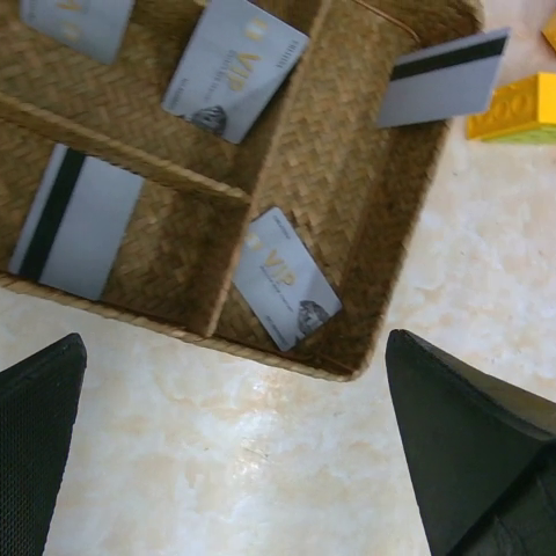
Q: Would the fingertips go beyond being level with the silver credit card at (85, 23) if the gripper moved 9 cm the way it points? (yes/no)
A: no
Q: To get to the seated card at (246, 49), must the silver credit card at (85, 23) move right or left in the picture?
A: right
